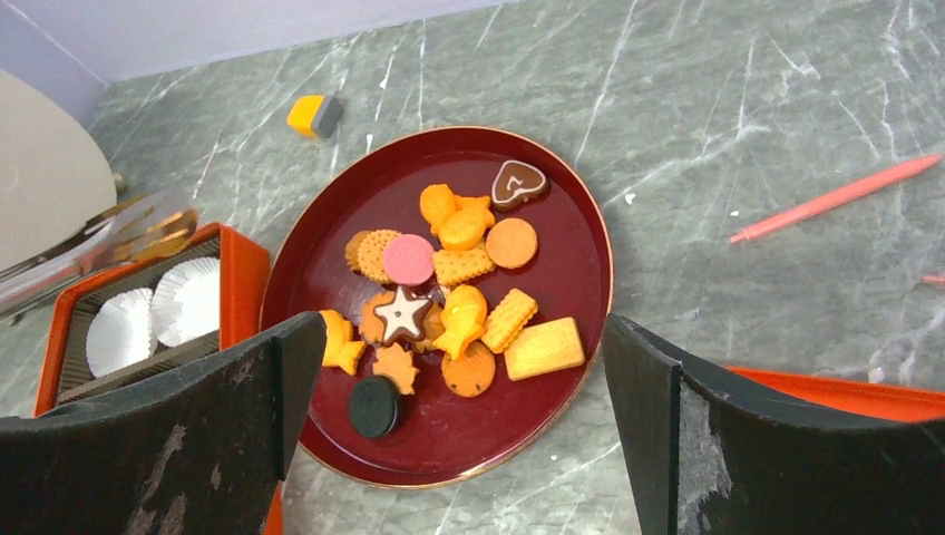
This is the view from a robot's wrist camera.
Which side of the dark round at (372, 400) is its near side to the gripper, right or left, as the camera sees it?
right

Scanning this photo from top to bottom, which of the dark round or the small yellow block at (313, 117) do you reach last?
the dark round

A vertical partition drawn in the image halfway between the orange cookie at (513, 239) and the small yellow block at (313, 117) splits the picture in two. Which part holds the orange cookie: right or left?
right

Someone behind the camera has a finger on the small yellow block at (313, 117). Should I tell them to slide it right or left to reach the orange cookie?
right

